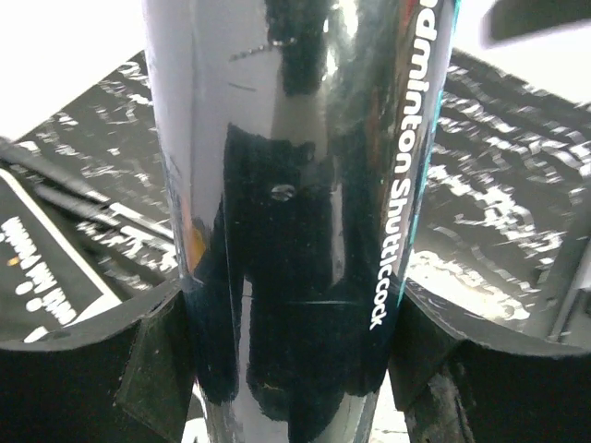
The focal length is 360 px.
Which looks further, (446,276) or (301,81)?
(446,276)

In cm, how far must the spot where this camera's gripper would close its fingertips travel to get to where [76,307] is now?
34.7

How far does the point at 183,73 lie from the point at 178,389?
9.4cm

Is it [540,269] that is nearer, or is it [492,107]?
[540,269]

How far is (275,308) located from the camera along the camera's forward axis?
0.084m

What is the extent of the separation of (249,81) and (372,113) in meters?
0.023

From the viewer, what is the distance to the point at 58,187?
468 millimetres

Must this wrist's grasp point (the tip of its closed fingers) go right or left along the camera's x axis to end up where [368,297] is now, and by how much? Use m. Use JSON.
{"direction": "right", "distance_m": 0.019}

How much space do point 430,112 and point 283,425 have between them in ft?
0.303

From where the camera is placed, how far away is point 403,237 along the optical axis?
8.5 centimetres

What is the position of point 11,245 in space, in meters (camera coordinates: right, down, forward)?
(-0.333, 0.025, 0.416)

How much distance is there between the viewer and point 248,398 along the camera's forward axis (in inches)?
3.96

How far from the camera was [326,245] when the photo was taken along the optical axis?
0.077m

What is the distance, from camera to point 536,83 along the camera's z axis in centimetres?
58.4

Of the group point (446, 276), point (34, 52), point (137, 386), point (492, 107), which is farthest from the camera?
point (492, 107)

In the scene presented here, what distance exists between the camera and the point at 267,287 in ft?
0.266

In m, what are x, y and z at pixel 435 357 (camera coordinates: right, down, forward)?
(0.034, 0.033, 0.088)

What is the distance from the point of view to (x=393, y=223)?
0.081 metres

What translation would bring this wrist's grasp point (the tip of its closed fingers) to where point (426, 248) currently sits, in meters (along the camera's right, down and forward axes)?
(0.166, 0.011, 0.306)

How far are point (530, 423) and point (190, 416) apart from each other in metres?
0.367

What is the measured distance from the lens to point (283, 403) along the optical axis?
9.9 cm

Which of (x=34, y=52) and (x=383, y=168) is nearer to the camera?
(x=383, y=168)

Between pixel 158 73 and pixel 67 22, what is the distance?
0.576 metres

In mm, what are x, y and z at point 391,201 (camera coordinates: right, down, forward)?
(20, -5, 77)

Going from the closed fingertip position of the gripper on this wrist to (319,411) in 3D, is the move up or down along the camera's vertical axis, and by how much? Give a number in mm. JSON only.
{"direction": "down", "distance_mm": 34}

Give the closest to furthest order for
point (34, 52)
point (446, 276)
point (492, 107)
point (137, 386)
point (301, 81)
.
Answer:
point (301, 81), point (137, 386), point (446, 276), point (34, 52), point (492, 107)

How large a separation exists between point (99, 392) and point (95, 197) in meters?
0.458
